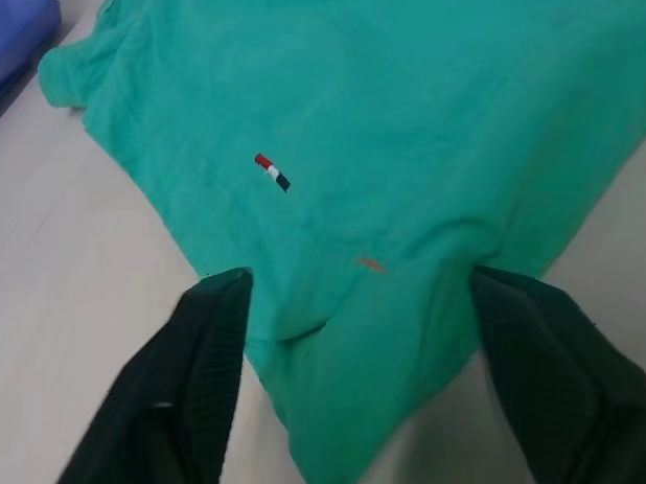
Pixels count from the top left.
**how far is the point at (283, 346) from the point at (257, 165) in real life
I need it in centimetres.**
Around 7.0 cm.

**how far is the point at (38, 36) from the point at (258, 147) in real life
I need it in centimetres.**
Around 36.9 cm.

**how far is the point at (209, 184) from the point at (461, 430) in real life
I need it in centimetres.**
Around 12.8 cm.

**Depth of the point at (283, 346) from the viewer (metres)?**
Roughly 0.125 m.

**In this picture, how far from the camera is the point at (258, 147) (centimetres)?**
It's roughly 16.2 cm from the lens.

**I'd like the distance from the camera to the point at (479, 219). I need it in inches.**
Maybe 3.9 in.

